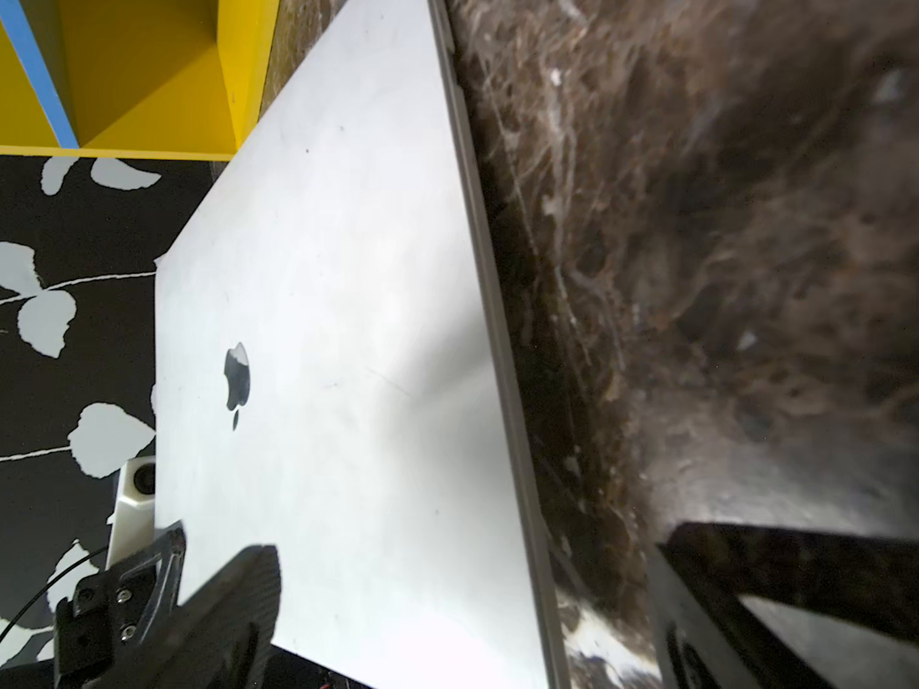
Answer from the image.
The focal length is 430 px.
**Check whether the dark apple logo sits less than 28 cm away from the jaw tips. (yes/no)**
yes

